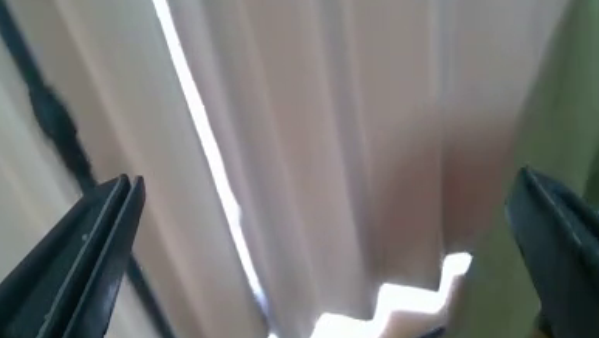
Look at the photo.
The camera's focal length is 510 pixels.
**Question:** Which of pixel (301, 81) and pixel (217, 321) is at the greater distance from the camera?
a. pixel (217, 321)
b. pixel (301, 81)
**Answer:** a.

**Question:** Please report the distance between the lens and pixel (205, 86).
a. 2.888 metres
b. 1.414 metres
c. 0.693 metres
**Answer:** c.

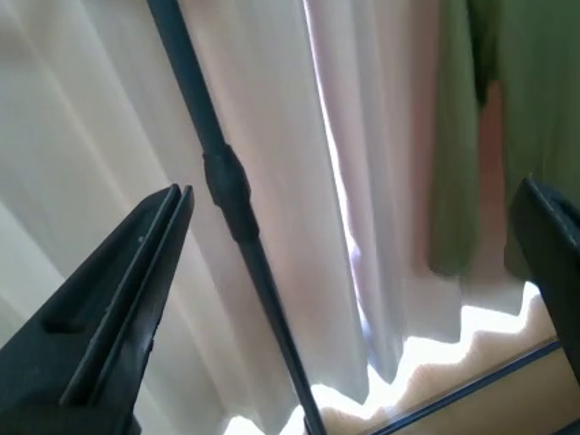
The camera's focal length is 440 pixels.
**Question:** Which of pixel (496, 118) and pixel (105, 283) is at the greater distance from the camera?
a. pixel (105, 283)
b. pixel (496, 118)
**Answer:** b.

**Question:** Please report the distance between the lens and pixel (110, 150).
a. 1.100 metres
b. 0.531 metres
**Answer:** b.

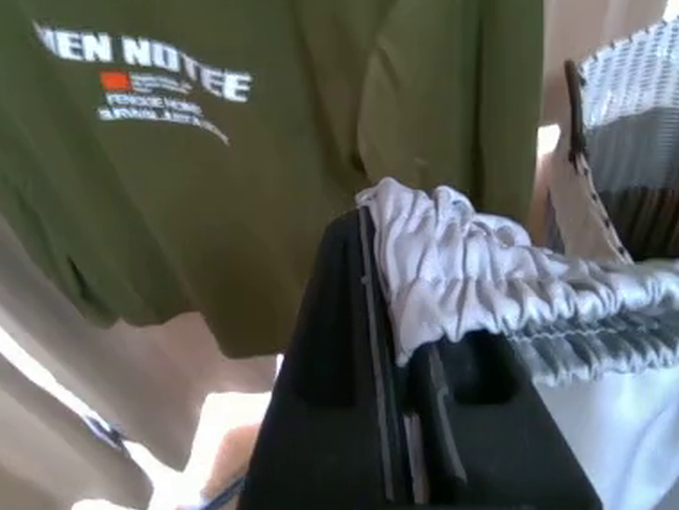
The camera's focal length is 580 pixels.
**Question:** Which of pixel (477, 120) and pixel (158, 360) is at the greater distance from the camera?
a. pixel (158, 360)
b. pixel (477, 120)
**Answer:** a.

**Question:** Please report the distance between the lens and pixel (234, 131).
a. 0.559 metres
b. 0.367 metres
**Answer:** b.

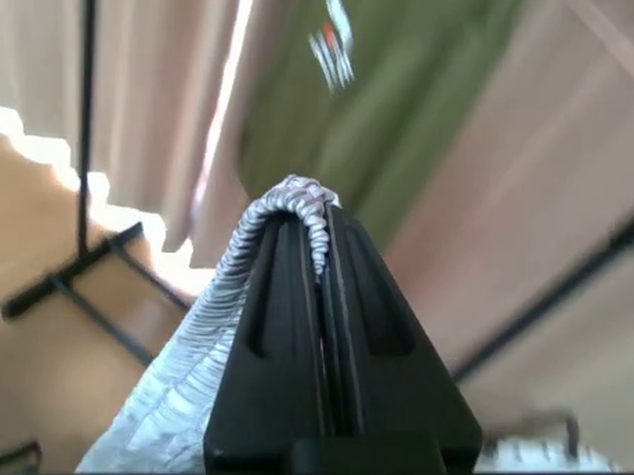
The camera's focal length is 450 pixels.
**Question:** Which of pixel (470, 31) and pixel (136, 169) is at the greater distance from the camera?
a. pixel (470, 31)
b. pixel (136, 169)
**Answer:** b.

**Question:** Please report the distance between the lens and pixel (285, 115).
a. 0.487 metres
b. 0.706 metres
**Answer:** b.

